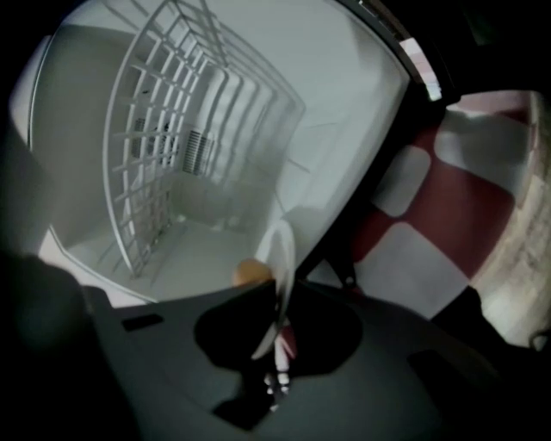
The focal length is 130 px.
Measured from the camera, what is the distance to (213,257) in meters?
0.256

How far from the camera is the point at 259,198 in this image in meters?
0.302

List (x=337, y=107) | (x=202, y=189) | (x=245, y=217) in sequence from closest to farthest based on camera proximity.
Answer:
(x=337, y=107), (x=202, y=189), (x=245, y=217)

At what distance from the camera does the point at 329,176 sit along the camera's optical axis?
116 mm

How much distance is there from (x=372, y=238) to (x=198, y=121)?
32.8cm

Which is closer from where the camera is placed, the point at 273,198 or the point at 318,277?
the point at 318,277

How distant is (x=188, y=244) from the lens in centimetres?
24.7

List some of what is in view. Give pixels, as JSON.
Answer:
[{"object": "plate", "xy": [281, 251]}]

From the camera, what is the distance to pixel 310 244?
0.401 ft

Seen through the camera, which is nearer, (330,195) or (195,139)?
(330,195)

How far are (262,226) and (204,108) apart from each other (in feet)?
0.839

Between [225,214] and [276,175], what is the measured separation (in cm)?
16.1

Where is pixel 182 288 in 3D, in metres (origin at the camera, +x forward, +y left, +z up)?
(0.172, 0.162, -0.120)

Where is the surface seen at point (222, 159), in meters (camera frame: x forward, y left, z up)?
(0.242, 0.115, 0.119)

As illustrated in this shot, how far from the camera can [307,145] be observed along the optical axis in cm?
16.6

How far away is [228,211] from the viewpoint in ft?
1.001

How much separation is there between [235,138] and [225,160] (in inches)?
1.93

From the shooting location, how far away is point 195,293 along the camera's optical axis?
0.586ft
